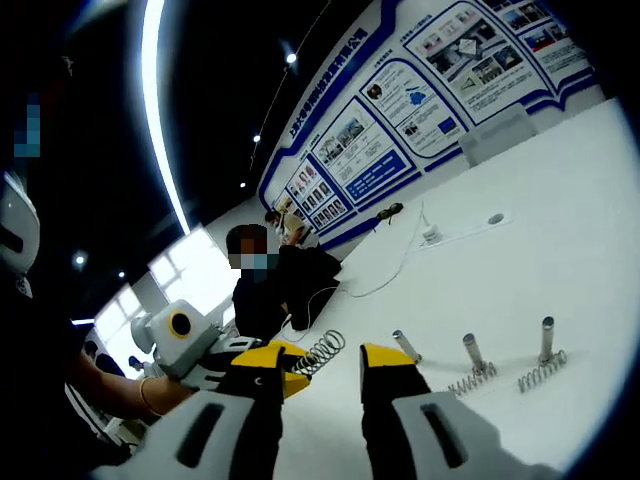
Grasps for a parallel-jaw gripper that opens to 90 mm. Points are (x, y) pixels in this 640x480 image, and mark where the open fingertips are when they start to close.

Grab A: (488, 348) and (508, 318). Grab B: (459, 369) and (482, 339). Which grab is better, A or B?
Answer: B

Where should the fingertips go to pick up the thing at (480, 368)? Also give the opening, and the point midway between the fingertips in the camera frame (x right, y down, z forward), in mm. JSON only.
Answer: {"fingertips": [[465, 373], [480, 338]], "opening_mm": 42, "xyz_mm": [143, 103, 143]}

